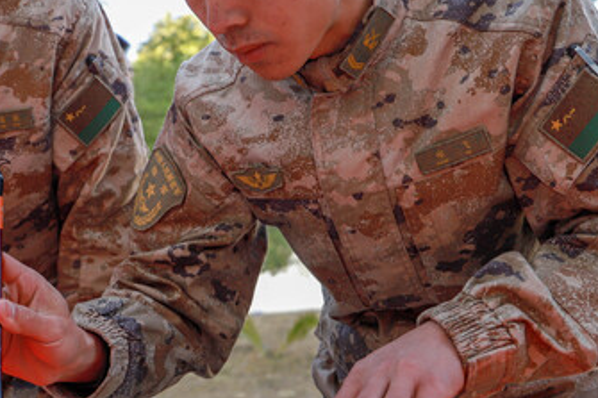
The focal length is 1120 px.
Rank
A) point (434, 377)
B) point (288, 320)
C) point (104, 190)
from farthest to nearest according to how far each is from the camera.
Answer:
point (288, 320), point (104, 190), point (434, 377)

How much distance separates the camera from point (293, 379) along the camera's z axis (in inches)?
296

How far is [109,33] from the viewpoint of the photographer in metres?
2.36

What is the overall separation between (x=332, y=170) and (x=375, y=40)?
8.9 inches

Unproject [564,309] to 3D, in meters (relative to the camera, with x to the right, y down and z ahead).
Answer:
(0.36, 0.15, 1.55)

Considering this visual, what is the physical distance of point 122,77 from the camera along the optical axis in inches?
90.4

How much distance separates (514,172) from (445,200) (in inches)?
4.7

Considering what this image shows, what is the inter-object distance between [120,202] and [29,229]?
217mm

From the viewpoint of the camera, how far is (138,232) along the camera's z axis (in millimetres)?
1937

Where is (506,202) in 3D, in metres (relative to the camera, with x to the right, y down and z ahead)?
(0.34, 0.00, 1.87)

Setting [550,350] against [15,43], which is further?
[15,43]

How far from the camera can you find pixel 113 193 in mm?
2197

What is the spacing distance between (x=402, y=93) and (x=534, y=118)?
22cm

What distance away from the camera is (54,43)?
2.22 metres

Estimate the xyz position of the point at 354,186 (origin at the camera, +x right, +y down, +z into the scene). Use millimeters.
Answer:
(91, -21, 1864)

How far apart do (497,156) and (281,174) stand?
355 millimetres

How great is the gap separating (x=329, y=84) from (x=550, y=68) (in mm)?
355

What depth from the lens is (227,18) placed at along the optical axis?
1.60 metres

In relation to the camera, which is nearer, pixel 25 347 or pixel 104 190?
pixel 25 347

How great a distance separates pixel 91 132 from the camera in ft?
7.21

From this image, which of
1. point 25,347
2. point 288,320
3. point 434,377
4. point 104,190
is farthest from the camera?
point 288,320

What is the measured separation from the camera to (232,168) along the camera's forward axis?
1.92 m

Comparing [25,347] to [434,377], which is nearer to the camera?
[434,377]
